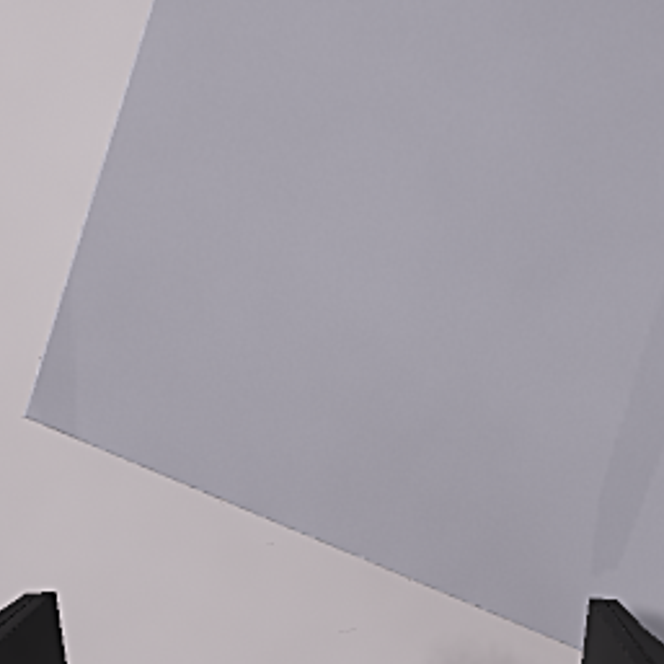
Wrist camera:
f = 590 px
How far back from the lens is the box at (636, 233)? [centimetres]
9.4 centimetres
How far back from the lens is the surface at (148, 140)? [centimetres]
10.0 centimetres
How far back from the lens is the surface at (174, 58)? [centimetres]
9.9 centimetres
How far back from the lens is the surface at (386, 264)? [centimetres]
9.7 centimetres
How far back from the lens is the surface at (476, 370)? [centimetres]
9.7 centimetres
How far back from the lens is the surface at (471, 182)? [centimetres]
9.6 centimetres
Is the surface at (443, 176) more than 4 centimetres from where the picture was taken?
yes
depth of the surface at (590, 543)
[centimetres]
9.6 centimetres
